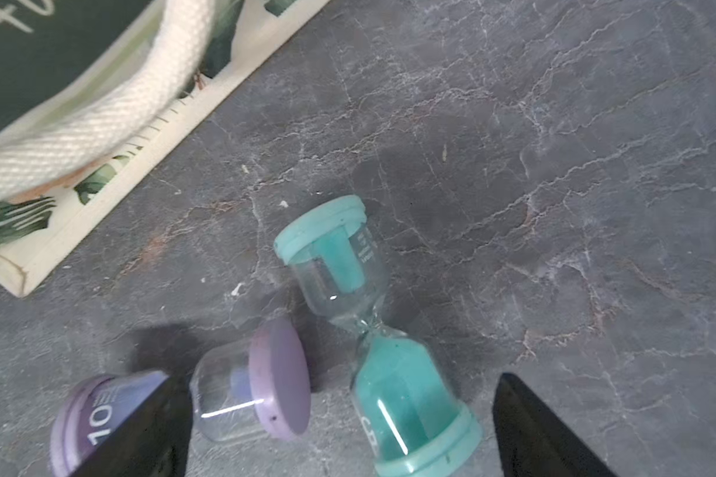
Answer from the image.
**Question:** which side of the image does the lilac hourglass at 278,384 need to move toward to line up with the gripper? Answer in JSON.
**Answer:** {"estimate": "right"}

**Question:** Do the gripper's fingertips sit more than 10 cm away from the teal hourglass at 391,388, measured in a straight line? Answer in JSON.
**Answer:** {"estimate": false}

